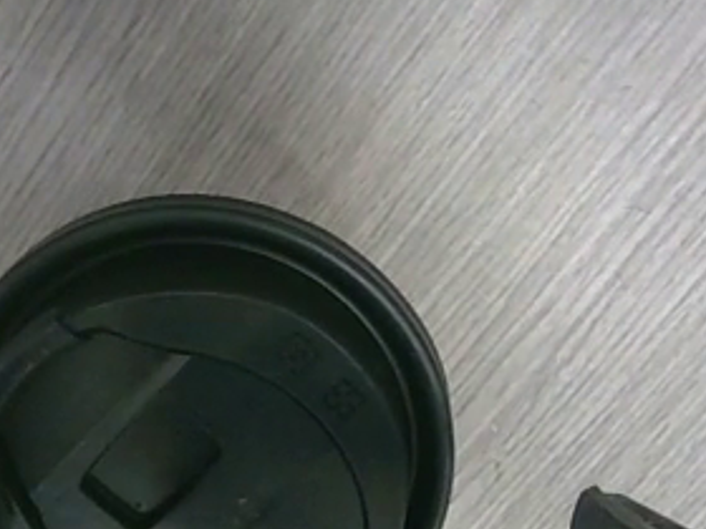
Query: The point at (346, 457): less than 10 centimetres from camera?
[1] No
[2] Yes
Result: [1]
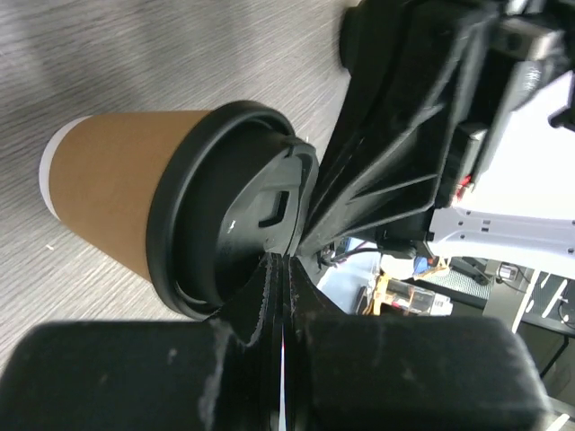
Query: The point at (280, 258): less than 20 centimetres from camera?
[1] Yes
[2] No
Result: [1]
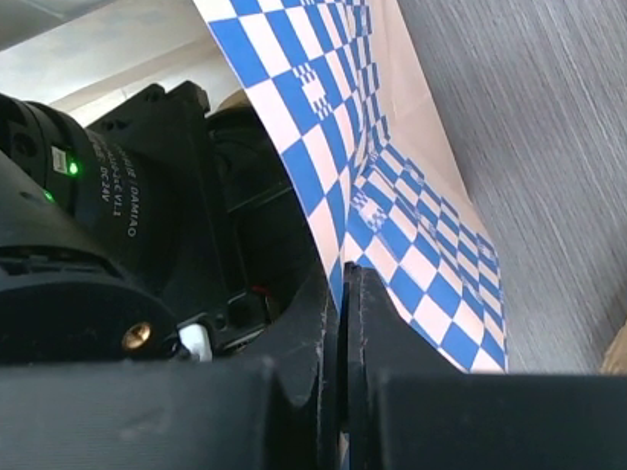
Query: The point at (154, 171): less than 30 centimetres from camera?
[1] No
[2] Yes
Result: [2]
